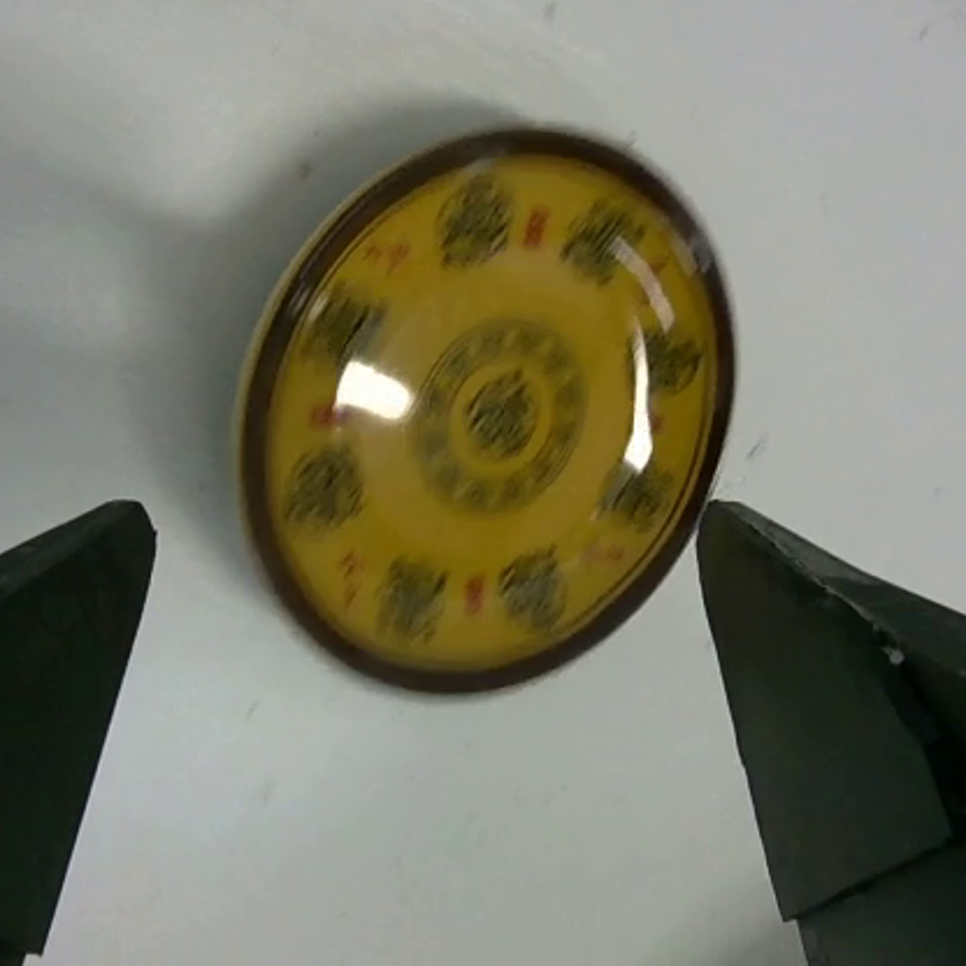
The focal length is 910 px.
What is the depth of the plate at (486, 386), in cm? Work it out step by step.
Physical size ≈ 14.6 cm
Edges: (404, 686), (562, 132)
Size in pixels = √((562 − 404)² + (686 − 132)²) = 576 px
Distance from the camera = focal length × physical size ÷ size in pixels = 910 × 14.6 ÷ 576 = 23.1 cm
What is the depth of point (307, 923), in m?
0.270
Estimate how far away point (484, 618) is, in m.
0.247
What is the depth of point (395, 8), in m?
0.216
